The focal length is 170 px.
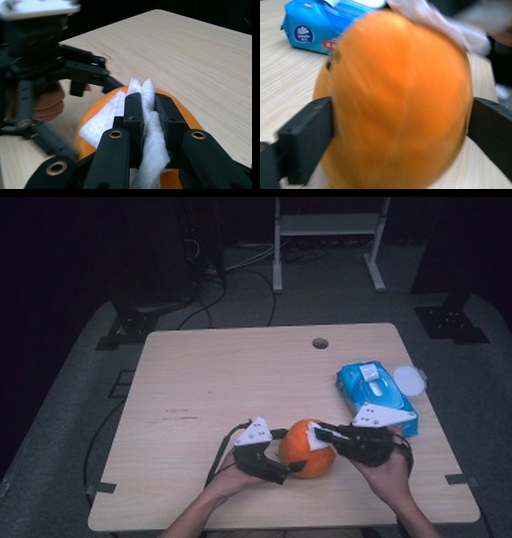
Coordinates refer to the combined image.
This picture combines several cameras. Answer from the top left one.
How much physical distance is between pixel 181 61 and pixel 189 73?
4.7 cm

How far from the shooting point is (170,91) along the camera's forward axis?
314 mm

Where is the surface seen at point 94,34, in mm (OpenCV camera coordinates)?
(-97, -189, 539)

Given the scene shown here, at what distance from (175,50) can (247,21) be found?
5.021ft

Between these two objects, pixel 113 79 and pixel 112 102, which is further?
pixel 113 79

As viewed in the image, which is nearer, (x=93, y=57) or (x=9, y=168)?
(x=93, y=57)

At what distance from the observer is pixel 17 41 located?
147 millimetres

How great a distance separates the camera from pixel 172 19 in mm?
571

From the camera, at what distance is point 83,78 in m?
0.191

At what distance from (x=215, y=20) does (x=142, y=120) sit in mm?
1782

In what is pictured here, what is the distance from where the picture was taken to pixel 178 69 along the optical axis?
14.24 inches

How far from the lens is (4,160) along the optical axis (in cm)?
24.3

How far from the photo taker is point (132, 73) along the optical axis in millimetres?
366

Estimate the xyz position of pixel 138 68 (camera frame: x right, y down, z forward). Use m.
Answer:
(0.029, -0.056, 0.377)

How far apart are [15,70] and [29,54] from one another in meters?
0.020

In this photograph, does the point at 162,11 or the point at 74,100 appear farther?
the point at 162,11

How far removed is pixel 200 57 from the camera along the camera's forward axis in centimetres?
38.9
